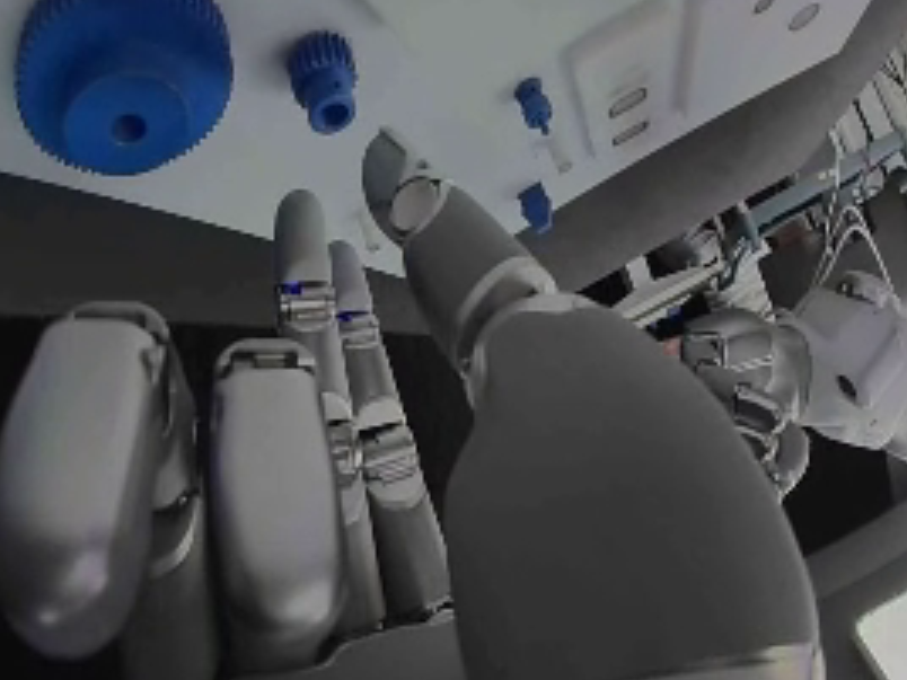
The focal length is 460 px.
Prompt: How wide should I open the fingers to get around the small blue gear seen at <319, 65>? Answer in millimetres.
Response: Edge to edge, the small blue gear seen at <319, 65> spans 19 millimetres.

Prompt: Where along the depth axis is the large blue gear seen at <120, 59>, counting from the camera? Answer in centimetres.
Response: From the viewpoint of this photo, the large blue gear seen at <120, 59> is 7.7 centimetres away.

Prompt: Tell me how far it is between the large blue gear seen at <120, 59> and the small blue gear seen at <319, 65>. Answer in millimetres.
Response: Going straight from the large blue gear seen at <120, 59> to the small blue gear seen at <319, 65> covers 55 millimetres.

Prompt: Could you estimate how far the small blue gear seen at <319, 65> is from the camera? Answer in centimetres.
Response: The small blue gear seen at <319, 65> lies at roughly 11.7 centimetres from the camera.

